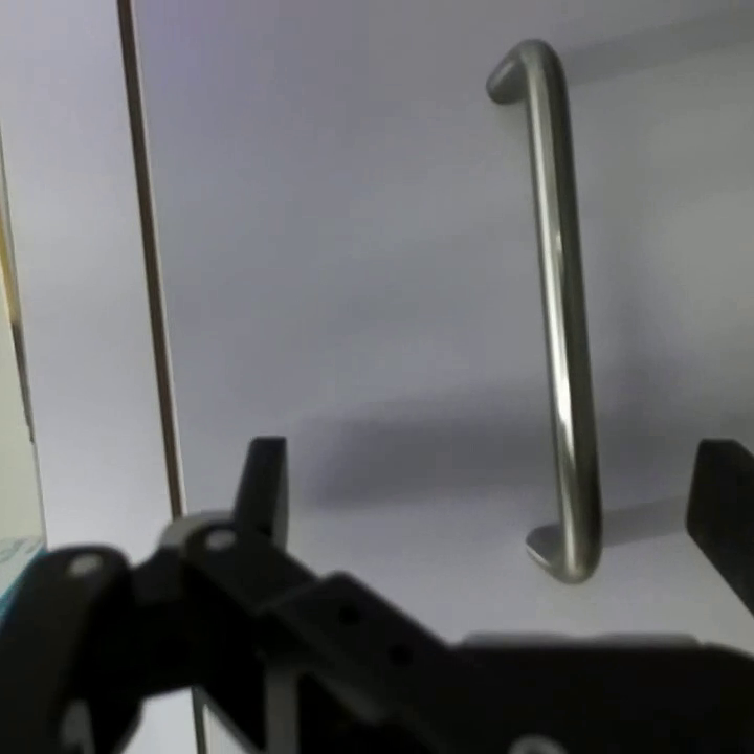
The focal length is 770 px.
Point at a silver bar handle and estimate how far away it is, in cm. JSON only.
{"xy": [528, 74], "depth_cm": 13.9}
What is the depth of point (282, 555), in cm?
11.3
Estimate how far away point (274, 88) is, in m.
0.163
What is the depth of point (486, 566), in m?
0.169
